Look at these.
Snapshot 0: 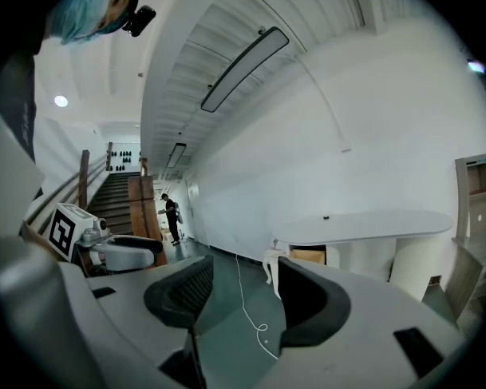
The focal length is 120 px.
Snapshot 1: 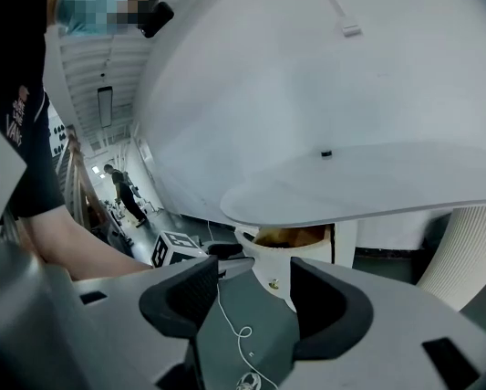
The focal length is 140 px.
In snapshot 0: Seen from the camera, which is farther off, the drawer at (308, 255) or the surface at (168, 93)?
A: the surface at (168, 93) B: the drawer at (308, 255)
A

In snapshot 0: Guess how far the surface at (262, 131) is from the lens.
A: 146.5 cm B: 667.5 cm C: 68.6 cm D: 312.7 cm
A

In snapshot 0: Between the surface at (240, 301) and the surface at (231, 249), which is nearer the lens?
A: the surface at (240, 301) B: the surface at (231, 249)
A

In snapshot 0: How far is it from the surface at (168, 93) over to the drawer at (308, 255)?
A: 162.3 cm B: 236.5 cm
B

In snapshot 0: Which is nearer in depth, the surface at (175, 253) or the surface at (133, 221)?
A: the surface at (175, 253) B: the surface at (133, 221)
B

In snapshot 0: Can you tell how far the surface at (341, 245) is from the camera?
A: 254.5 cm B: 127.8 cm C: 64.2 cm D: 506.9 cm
C

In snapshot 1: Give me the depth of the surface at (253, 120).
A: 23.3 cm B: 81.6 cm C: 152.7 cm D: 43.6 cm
B

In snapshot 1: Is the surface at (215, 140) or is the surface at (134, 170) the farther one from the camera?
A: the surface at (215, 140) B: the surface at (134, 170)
B

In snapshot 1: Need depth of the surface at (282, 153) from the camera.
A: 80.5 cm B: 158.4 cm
A

